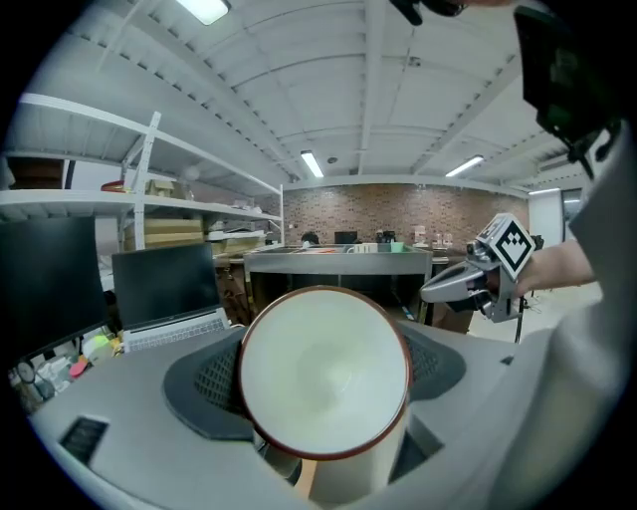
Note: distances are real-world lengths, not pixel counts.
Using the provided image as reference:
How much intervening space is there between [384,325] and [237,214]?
1.584 m

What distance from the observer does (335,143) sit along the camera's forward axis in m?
2.449

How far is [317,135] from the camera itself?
7.107 feet

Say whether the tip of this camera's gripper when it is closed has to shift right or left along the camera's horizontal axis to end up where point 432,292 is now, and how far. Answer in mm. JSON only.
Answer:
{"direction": "right", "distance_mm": 166}

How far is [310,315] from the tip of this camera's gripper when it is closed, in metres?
0.032

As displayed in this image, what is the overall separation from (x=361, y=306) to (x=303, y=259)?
1.560 feet

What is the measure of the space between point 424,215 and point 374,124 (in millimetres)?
2677

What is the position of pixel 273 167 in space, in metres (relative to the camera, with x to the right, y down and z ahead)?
(-1.037, -1.910, 3.006)

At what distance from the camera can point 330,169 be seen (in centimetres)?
359.0

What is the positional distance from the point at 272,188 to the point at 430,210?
3.898 metres

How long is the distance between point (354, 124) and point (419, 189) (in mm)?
2621

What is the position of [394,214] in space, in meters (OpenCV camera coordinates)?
(1.943, -0.997, 3.576)

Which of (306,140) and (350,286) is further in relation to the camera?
(306,140)

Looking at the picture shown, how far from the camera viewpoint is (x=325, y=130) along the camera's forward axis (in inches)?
81.13

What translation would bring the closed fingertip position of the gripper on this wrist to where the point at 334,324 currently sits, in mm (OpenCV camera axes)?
(1, -11, -26)

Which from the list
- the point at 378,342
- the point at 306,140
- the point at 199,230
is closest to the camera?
the point at 378,342

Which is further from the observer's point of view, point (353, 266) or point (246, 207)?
point (246, 207)

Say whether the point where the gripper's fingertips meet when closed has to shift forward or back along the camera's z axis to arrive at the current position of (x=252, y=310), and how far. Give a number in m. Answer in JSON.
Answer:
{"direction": "forward", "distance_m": 0.532}

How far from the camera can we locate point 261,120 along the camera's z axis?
165.4 centimetres

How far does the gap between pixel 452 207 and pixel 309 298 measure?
502.8 cm

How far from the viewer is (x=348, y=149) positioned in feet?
8.699

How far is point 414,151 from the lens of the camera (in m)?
2.476

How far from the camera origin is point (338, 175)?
374.3 centimetres

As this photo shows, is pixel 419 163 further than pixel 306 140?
Yes

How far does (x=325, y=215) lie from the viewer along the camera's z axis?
3891 millimetres

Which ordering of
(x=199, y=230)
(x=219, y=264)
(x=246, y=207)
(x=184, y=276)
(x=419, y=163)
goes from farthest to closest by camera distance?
(x=419, y=163) → (x=246, y=207) → (x=199, y=230) → (x=219, y=264) → (x=184, y=276)

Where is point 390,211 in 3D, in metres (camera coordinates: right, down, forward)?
(1.839, -1.074, 3.589)
